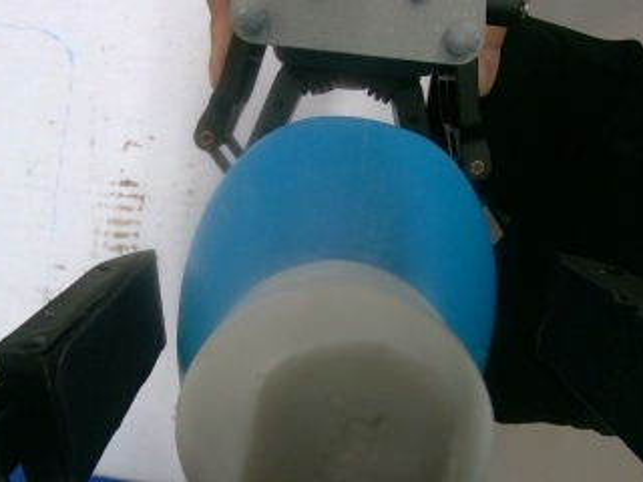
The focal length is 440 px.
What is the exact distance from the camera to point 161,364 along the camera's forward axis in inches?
14.86

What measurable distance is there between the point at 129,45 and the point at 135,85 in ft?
0.112

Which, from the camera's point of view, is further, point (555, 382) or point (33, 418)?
point (555, 382)

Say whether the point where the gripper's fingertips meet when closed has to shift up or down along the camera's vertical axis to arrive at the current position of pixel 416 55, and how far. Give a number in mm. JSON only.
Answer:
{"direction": "up", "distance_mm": 63}

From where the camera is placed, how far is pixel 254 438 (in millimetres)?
68

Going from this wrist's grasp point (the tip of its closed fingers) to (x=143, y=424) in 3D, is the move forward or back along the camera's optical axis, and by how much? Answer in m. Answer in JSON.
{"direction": "forward", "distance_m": 0.265}

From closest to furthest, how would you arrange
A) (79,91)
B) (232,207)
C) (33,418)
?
(33,418) → (232,207) → (79,91)

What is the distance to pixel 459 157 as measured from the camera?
16.1 cm

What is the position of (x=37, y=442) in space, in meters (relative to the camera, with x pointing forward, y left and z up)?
(0.062, 0.042, -0.030)

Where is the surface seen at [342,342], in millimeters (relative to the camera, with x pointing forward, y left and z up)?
(67, -3, -15)

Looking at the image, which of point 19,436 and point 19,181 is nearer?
point 19,436

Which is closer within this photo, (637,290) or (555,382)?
(637,290)

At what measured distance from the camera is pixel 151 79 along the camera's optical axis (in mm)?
366

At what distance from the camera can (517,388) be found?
0.469 meters

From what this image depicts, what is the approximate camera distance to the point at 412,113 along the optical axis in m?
0.155

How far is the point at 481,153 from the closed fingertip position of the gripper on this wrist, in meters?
0.078

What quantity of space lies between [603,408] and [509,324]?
413mm

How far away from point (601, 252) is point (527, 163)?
0.121 metres

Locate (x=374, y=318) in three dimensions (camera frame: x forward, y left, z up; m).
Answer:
(0.069, -0.008, -0.012)

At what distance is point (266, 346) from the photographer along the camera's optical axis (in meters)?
0.068

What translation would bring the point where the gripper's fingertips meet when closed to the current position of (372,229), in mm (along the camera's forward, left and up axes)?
(-20, -5, 10)

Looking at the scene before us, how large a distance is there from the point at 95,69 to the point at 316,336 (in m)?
0.390

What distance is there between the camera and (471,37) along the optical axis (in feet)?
0.409

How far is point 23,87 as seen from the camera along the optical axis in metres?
0.365

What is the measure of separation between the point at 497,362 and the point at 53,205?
18.14 inches

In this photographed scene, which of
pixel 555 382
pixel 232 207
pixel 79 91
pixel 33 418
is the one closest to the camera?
pixel 33 418

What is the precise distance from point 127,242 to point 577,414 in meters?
0.487
